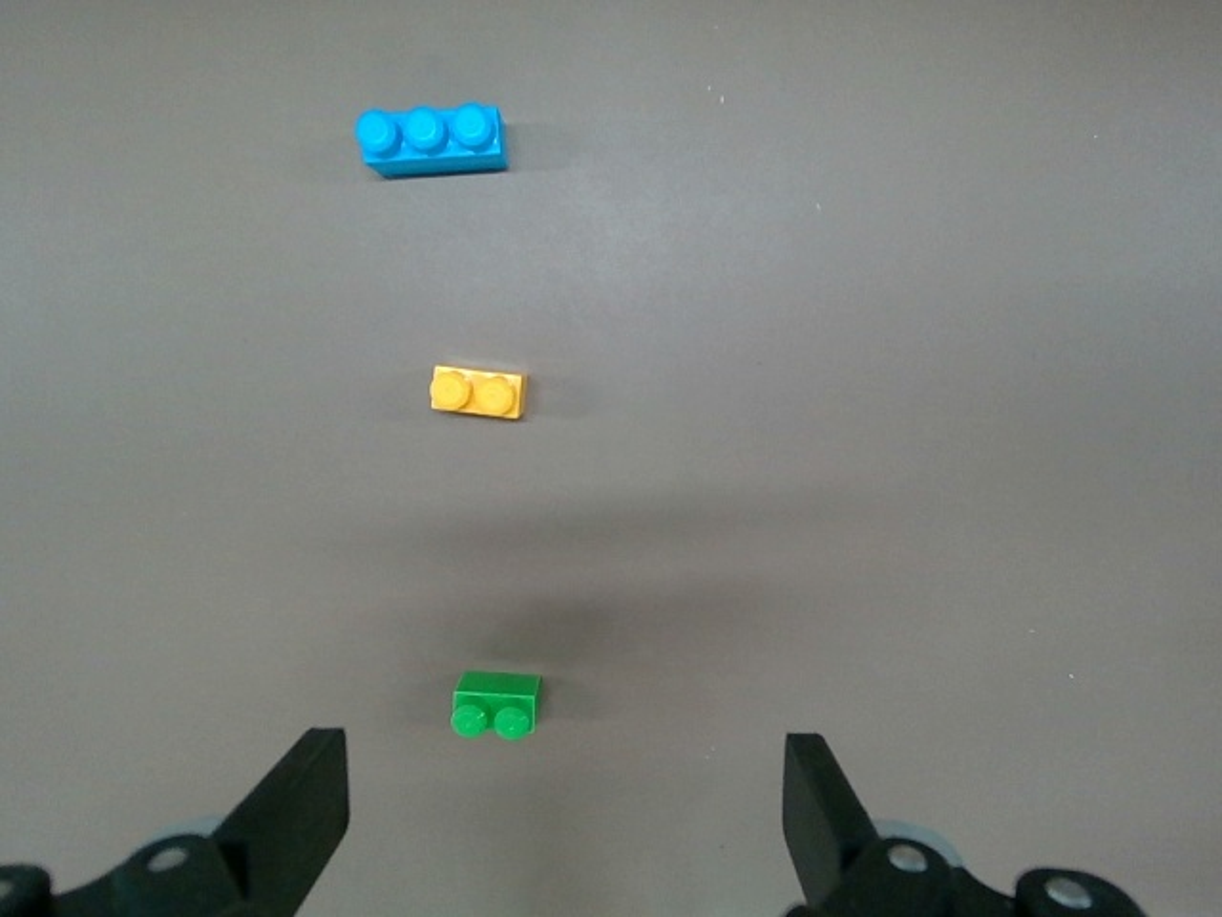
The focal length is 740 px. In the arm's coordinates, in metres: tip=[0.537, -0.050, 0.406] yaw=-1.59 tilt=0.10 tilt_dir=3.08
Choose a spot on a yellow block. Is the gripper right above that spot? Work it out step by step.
Yellow block: at (461, 390)
Spot straight below the gripper: (605, 447)
Error right in the picture ~ -0.101 m
Error up in the picture ~ 0.049 m
Picture right, in the arm's axes = (cos(yaw), sin(yaw)) = (cos(-1.59), sin(-1.59)) = (-0.019, -1.000)
Picture up, in the arm's axes = (-sin(yaw), cos(yaw)) = (1.000, -0.019)
Move = error right * picture right + error up * picture up = -0.101 * (-0.019, -1.000) + 0.049 * (1.000, -0.019) = (0.051, 0.100) m
Target = tip + move = (0.537, -0.050) + (0.051, 0.100) = (0.588, 0.050) m
Length of the move = sqrt(0.051**2 + 0.100**2) = 0.112 m
Lined up (within 0.02 m)? 0.112 >= 0.02, so no
